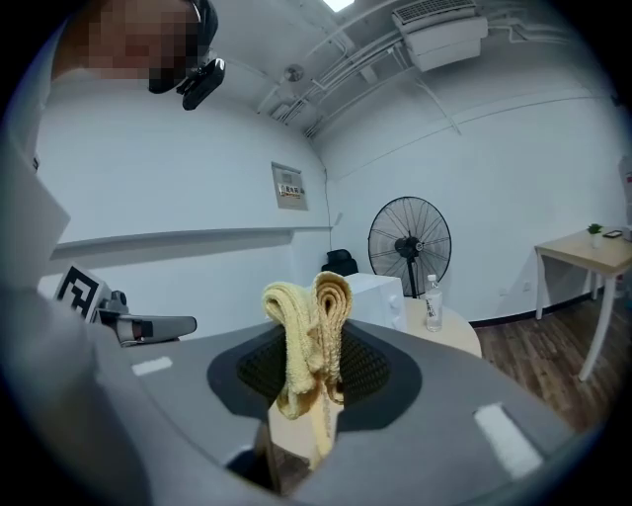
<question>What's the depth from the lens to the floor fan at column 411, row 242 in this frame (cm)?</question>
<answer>106 cm</answer>
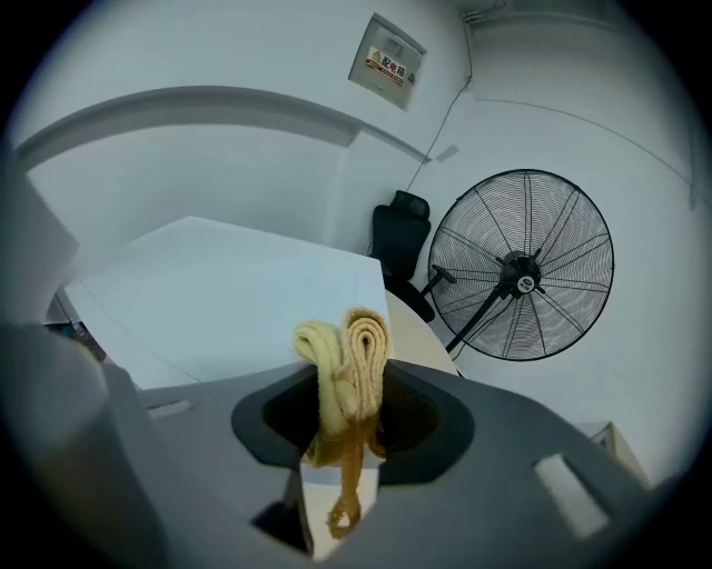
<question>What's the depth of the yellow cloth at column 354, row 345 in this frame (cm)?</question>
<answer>9 cm</answer>
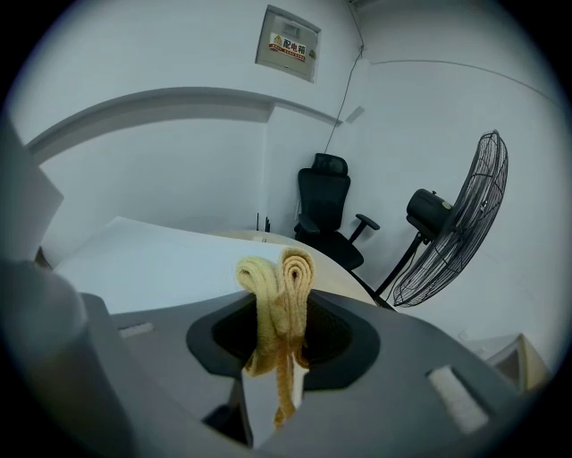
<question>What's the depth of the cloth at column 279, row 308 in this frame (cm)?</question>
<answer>8 cm</answer>
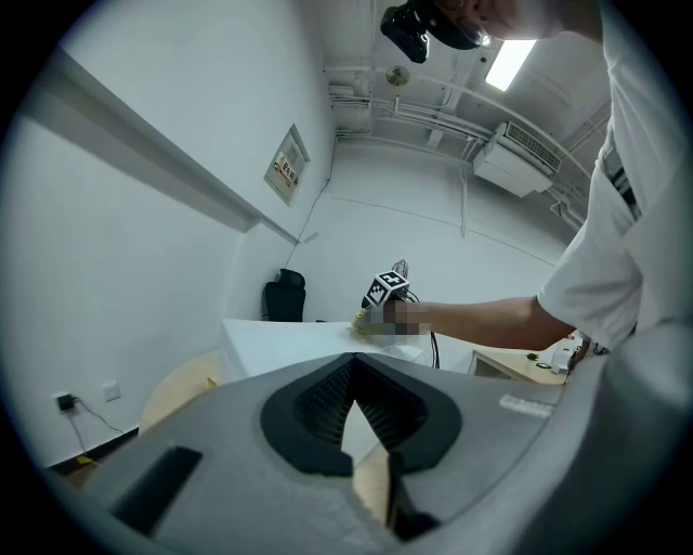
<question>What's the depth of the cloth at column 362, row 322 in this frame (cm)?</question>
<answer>46 cm</answer>
